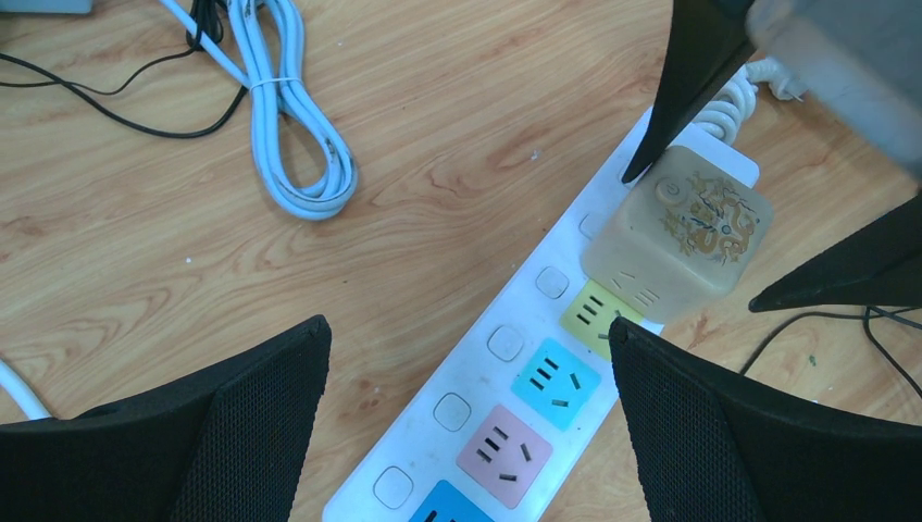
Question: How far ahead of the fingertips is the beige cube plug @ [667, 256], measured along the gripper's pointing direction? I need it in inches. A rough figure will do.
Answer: The axial distance from the jaws to the beige cube plug @ [667, 256] is 2 in.

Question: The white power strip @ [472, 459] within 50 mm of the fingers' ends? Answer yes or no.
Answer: No.

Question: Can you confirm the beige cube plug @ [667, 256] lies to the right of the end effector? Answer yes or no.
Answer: Yes.

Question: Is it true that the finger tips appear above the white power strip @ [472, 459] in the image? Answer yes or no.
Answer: Yes.

